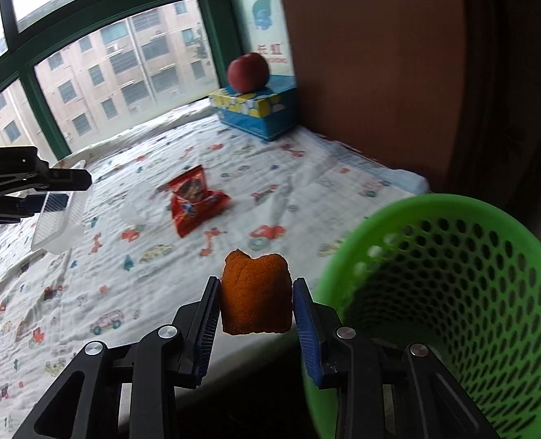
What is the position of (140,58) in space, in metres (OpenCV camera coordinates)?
(-0.401, -0.511, 0.587)

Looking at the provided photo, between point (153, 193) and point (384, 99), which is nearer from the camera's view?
point (384, 99)

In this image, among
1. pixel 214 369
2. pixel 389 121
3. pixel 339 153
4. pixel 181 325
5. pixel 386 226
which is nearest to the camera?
pixel 181 325

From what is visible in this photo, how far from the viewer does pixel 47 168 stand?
12.8 centimetres

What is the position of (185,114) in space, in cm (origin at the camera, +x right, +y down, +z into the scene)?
(-24.7, -31.3, 66.5)

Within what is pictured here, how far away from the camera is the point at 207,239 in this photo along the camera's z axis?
1.003ft

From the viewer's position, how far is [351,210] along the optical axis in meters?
0.288

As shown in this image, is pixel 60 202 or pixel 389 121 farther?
pixel 389 121

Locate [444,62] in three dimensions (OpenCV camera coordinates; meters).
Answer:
(0.190, -0.168, 0.180)

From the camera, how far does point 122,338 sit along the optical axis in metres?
0.212

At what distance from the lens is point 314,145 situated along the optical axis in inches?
16.24

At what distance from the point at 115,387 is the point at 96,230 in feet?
1.349

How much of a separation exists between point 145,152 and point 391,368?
25.87 inches

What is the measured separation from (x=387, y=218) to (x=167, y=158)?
18.65 inches

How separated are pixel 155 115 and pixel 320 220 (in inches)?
28.09

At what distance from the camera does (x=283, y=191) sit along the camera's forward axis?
34.1 cm

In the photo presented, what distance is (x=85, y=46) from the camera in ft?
1.485

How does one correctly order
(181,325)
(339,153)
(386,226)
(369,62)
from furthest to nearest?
(339,153) > (369,62) > (386,226) > (181,325)

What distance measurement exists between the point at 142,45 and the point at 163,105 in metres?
0.233

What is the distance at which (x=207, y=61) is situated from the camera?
28.39 inches

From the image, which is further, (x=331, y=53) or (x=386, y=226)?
(x=331, y=53)

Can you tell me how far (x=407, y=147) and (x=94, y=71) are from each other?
829 millimetres

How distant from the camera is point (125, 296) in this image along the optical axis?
260 millimetres
